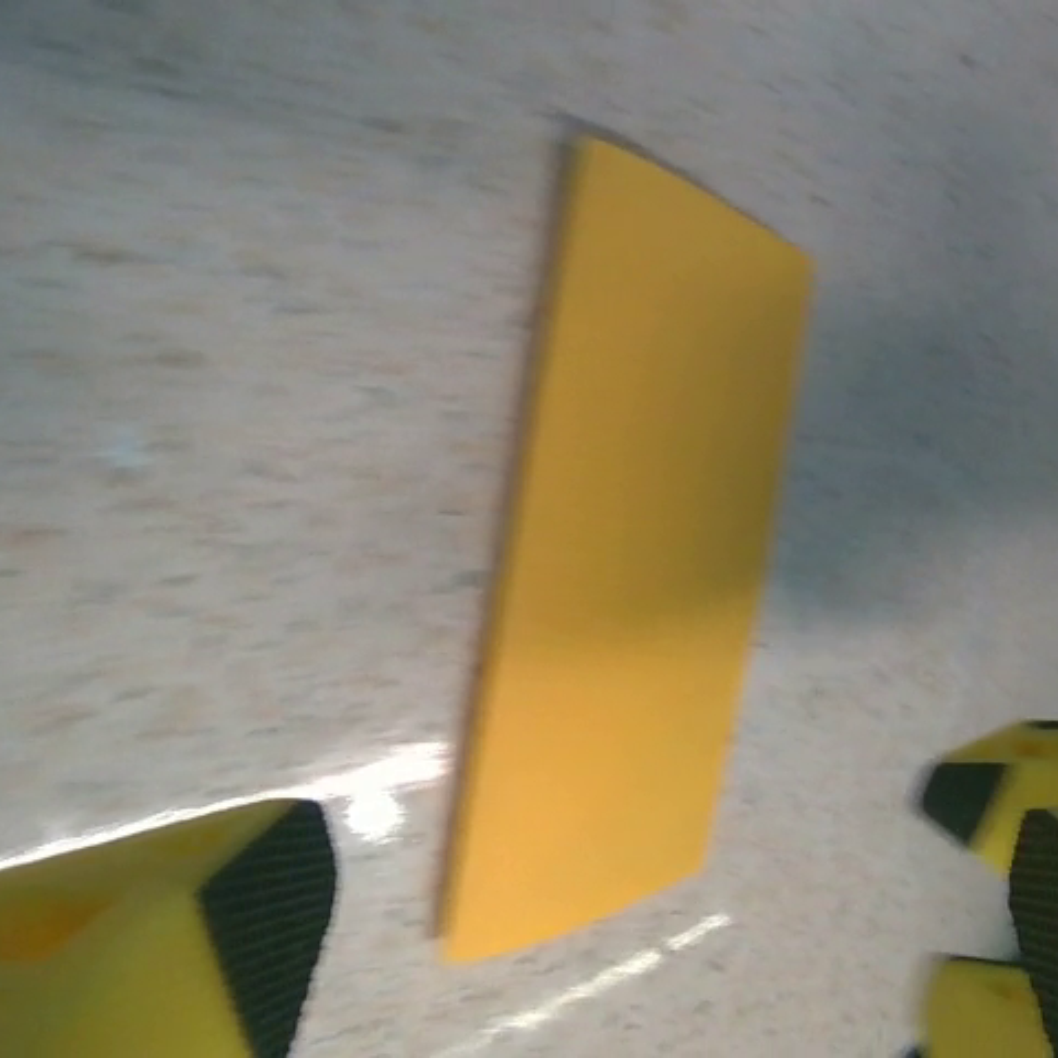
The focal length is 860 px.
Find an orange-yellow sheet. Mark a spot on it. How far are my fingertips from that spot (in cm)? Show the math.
Where the fingertips would meet: at (670, 843), depth ≈ 9.3 cm
Orange-yellow sheet: at (631, 571), depth ≈ 22.5 cm
Ahead = object depth − fingertip depth = 22.5 − 9.3 = 13.2 cm
Right of the fingertips ≈ -0.8 cm
Down from the fingertips ≈ -2.3 cm
Total distance = √(ahead² + right² + down²) = √(13.2² + (-0.8)² + (-2.3)²) = 13.4 cm
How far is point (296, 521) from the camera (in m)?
0.163
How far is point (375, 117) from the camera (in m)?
0.159
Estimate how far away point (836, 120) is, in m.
0.248
